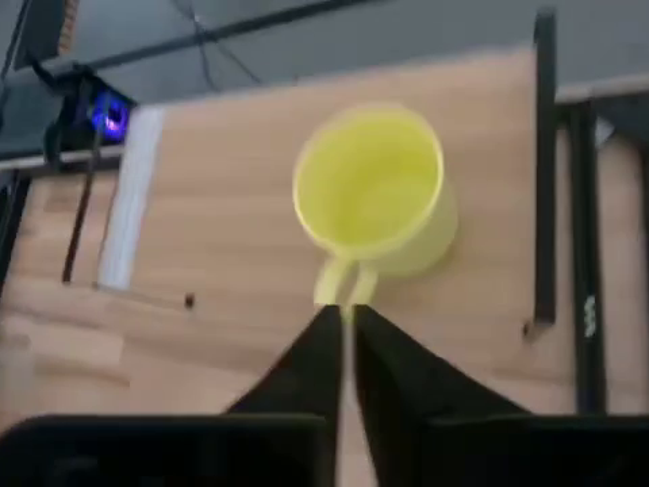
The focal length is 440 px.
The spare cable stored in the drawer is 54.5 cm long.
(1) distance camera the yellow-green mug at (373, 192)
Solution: 0.298 metres
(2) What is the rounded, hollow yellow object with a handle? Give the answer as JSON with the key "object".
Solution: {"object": "mug"}
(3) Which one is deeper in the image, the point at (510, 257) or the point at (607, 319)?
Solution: the point at (607, 319)
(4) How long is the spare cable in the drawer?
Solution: 54.5 cm
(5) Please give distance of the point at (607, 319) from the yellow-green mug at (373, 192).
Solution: 0.246 metres
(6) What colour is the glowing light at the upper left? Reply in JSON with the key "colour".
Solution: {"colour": "blue-purple"}
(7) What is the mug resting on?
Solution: The mug is on a wooden tabletop.
